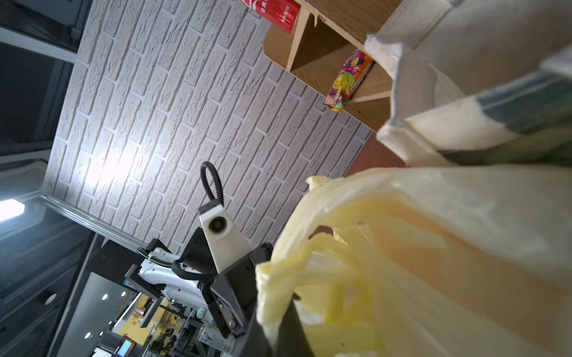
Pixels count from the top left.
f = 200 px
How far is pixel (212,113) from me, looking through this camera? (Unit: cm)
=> 69.8 centimeters
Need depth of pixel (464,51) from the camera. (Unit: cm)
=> 14.5 centimeters
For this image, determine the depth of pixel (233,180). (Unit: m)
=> 0.754 meters
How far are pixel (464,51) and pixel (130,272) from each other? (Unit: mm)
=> 645 millimeters
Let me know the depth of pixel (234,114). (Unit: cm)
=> 70.1 centimeters
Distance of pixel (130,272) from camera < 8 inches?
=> no
